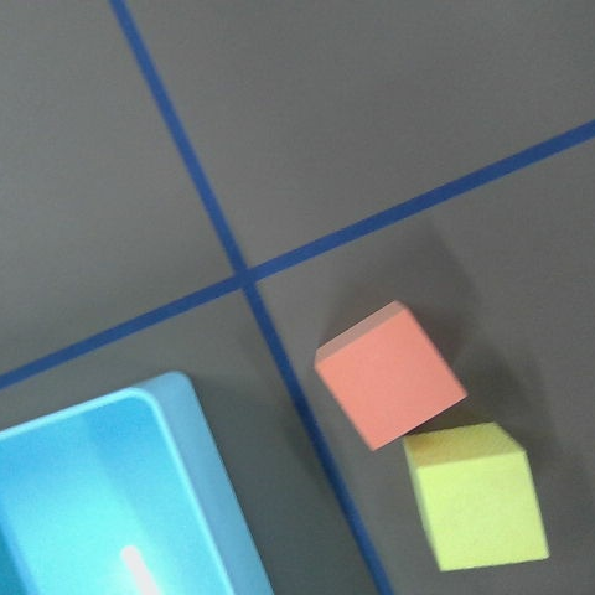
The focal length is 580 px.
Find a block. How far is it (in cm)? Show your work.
Pixel: (471, 471)
Edge pixels: (460, 428), (491, 565)
Apparent size = √((491 − 460)² + (565 − 428)²) = 140 px
Physical size ≈ 8.3 cm
Distance = focal length × physical size ÷ apparent size = 580 × 8.3 ÷ 140 = 34.4 cm
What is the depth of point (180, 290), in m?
0.41
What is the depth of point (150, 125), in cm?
39.7
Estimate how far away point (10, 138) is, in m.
0.41
